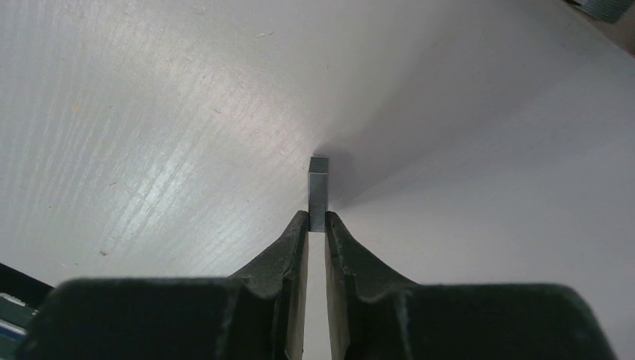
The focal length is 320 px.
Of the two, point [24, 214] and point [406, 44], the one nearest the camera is point [406, 44].
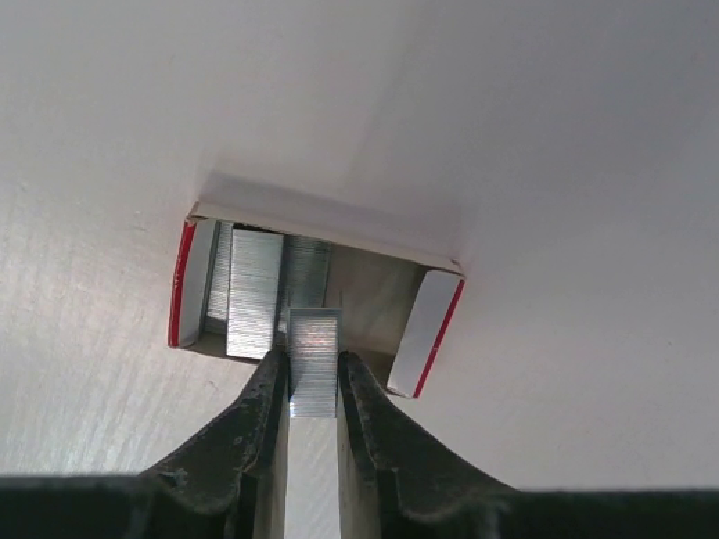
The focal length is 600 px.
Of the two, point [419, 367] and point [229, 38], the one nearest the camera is point [229, 38].
